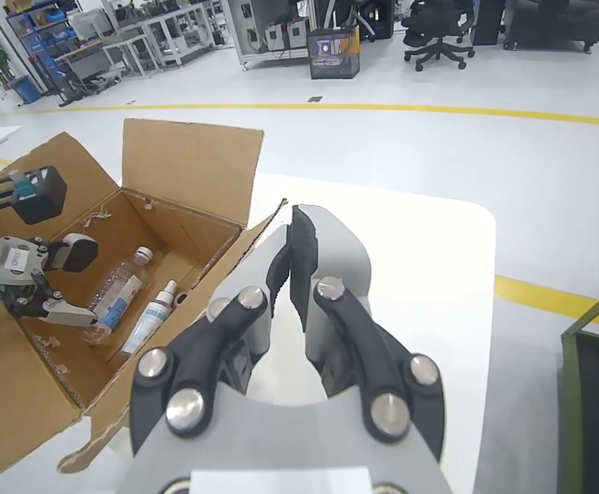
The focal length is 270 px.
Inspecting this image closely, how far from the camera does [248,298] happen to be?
0.085m

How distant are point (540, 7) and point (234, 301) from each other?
3602 mm

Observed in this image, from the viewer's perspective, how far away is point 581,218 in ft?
3.699

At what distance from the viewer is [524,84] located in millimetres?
1916

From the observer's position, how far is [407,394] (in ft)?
0.222

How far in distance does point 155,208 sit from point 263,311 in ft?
1.411

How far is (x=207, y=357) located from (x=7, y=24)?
22.350ft

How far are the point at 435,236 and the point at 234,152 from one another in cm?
36.0

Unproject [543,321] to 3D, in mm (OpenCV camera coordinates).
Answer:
(836, 260, 910)

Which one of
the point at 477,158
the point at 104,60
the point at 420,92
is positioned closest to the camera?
the point at 477,158

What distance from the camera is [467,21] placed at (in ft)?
7.191

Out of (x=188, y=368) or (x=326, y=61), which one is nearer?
(x=188, y=368)

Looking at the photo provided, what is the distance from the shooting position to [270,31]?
9.303 feet

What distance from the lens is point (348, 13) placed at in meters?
2.583

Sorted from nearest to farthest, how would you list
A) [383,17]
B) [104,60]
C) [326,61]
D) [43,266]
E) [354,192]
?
[43,266]
[354,192]
[326,61]
[383,17]
[104,60]

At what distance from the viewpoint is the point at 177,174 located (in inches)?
15.54

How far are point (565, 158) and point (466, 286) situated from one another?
162.6 cm

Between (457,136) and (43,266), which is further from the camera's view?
(457,136)

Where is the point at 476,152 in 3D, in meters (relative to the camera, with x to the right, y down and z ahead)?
(1.023, -0.546, 1.521)

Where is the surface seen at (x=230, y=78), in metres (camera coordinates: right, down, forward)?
(-0.881, -2.074, 3.149)

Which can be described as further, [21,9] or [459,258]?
[21,9]

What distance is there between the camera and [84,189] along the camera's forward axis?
1.372ft

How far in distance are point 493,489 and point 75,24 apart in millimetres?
6396
